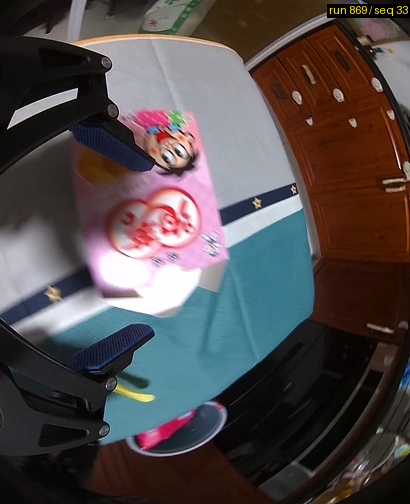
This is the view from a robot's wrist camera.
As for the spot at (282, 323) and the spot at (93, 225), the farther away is the spot at (282, 323).
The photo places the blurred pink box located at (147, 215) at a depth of 139 mm.
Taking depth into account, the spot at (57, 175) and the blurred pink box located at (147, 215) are 110 mm apart.
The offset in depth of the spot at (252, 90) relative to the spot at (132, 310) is 77 mm.
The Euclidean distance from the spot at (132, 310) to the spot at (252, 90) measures 376 mm.
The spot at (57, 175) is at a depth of 139 mm.
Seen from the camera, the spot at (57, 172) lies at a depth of 139 mm.
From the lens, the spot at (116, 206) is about 130 mm away.
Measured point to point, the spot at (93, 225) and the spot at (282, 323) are 314 mm apart.
